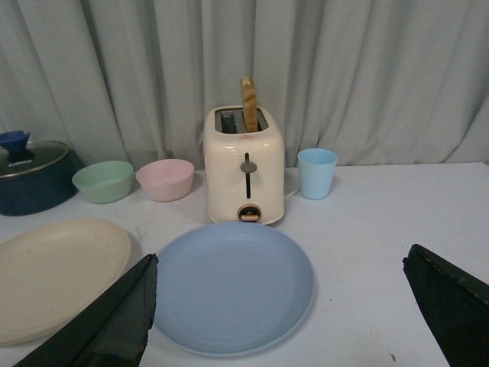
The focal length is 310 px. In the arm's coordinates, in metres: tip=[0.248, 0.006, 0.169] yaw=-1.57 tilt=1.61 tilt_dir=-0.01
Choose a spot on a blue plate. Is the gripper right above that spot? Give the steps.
Blue plate: at (233, 285)
Spot straight below the gripper: below the image
Offset right in the image ≈ -0.031 m
Offset up in the image ≈ 0.232 m
Image right, in the arm's axes = (cos(yaw), sin(yaw)) = (cos(-1.57), sin(-1.57)) = (0.001, -1.000)
Image up, in the arm's axes = (-sin(yaw), cos(yaw)) = (1.000, 0.001)
Move = offset right × image right + offset up × image up = -0.031 × (0.001, -1.000) + 0.232 × (1.000, 0.001) = (0.232, 0.031) m
Goal = tip + move = (0.248, 0.006) + (0.232, 0.031) = (0.480, 0.037) m
Length of the move = √(0.232² + 0.031²) = 0.234 m
Lined up (within 0.02 m)? 0.234 ≥ 0.02, so no
